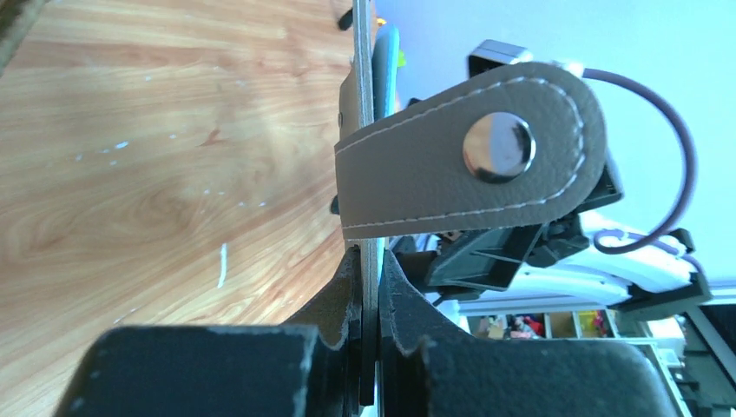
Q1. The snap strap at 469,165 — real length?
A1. 51 mm.

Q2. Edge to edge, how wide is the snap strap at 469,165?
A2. 25 mm.

